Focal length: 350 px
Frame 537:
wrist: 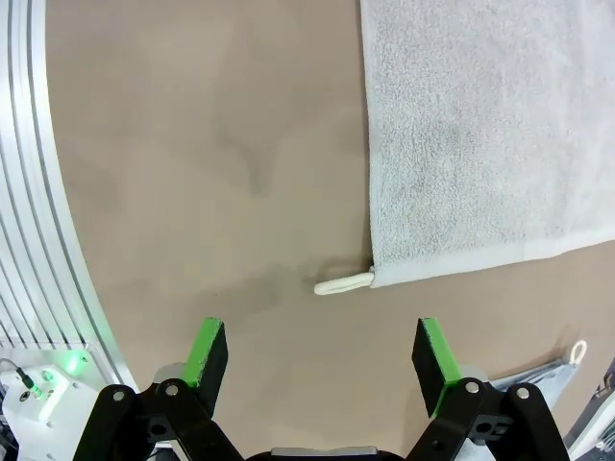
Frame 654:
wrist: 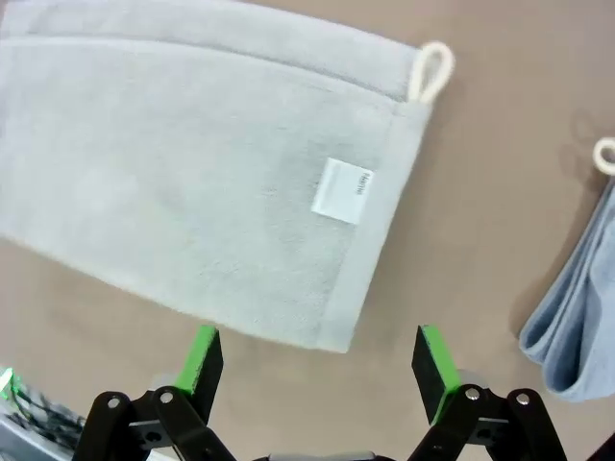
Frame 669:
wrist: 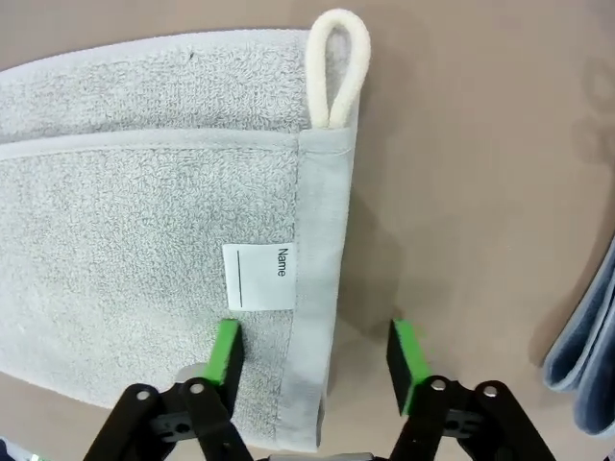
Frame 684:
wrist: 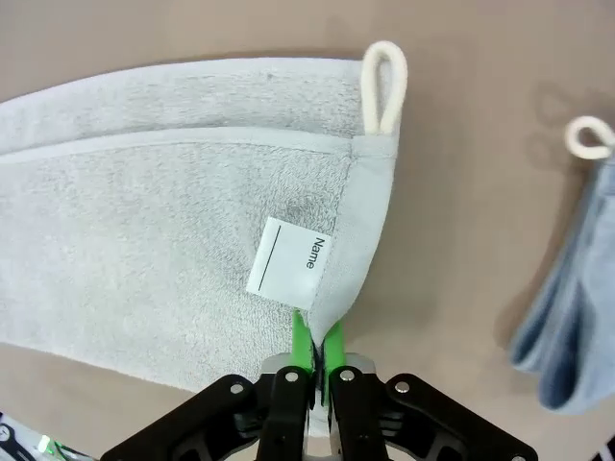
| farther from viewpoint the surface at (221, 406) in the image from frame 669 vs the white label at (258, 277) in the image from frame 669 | the white label at (258, 277) in the image from frame 669 |
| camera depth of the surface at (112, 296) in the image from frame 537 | 20.3 centimeters |
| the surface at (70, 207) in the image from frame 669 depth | 12.4 centimeters |
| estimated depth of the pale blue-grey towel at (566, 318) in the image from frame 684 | 16.7 centimeters |
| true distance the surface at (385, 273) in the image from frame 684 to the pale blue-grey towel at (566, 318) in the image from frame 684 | 12.1 centimeters |
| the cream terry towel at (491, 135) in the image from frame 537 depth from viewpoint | 19.5 centimeters |
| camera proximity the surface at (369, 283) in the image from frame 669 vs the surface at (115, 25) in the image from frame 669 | the surface at (115, 25) in the image from frame 669 |
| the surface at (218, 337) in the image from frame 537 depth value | 12.8 centimeters |
